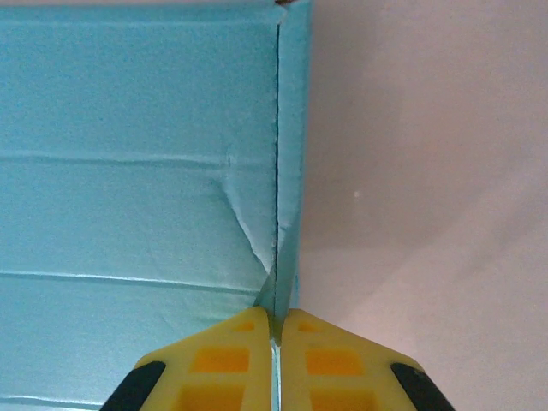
i need the depth for the spot at x=308, y=103
Report lengths in cm.
Answer: 8.5 centimeters.
i need the depth for the spot at x=81, y=355
Report lengths in cm.
Answer: 13.8 centimeters.
i need the depth for the spot at x=262, y=161
Report lengths in cm.
Answer: 9.3 centimeters.
i need the depth for the spot at x=336, y=115
Report lengths in cm.
Answer: 8.6 centimeters.
i need the depth for the spot at x=247, y=202
Report lengths in cm.
Answer: 9.9 centimeters.
i need the depth for the spot at x=361, y=307
Report lengths in cm.
Answer: 11.9 centimeters.
Any idea how far the spot at x=336, y=115 is from the spot at x=361, y=307, in cm?
Answer: 7.0 centimeters.
How far does the spot at x=428, y=304 lie from the point of view of this shot, in cm?
Answer: 11.5 centimeters.
